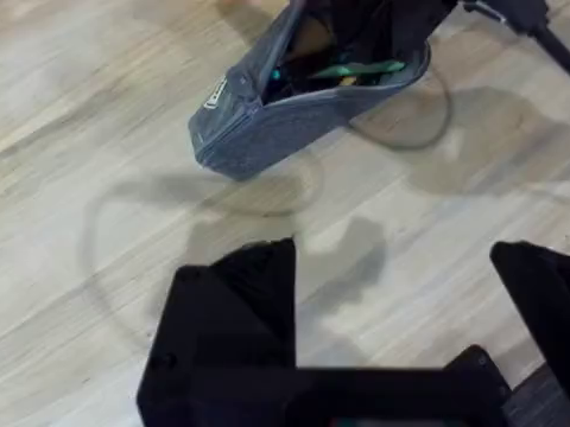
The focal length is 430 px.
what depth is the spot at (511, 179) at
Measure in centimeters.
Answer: 46.9
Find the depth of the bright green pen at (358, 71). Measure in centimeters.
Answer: 39.5
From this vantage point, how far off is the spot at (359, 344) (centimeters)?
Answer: 44.3
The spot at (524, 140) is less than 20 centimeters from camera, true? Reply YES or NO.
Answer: NO
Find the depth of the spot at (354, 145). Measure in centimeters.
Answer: 44.3
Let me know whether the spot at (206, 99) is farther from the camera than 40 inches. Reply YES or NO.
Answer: NO
